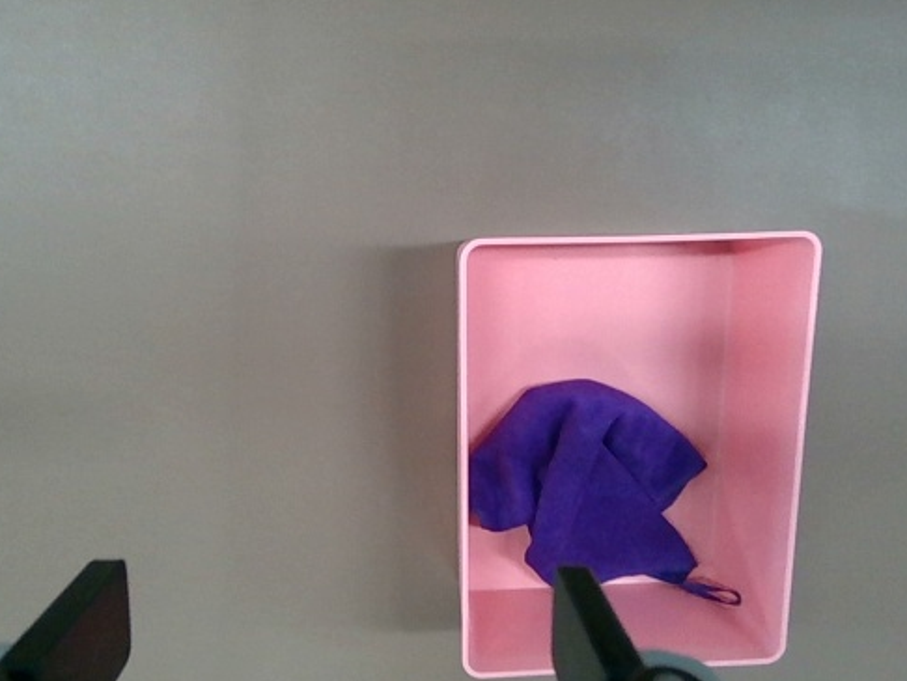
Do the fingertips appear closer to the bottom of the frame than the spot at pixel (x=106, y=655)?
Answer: no
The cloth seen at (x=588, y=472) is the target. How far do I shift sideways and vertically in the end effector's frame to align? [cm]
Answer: 16.7 centimeters to the right, then 11.0 centimeters down
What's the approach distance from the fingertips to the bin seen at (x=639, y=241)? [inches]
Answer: 14.4 inches
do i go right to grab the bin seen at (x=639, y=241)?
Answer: yes
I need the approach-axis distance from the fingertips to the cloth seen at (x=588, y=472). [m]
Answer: 0.397 meters
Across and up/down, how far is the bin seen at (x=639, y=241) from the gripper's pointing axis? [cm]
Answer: 18.9 centimeters to the right, then 7.3 centimeters up
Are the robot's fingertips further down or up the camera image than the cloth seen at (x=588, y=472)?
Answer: down
